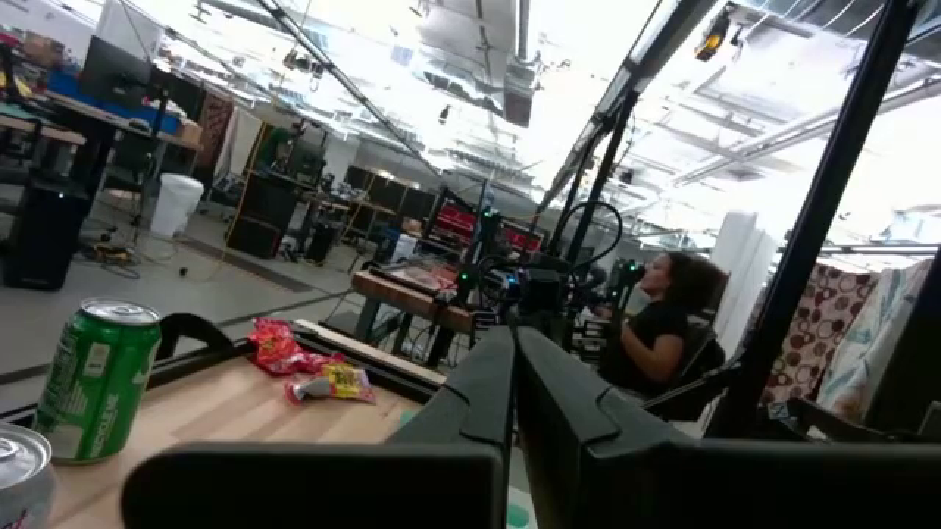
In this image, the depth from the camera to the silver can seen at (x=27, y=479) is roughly 19.6 centimetres.
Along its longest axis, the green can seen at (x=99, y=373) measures 12.7 centimetres.
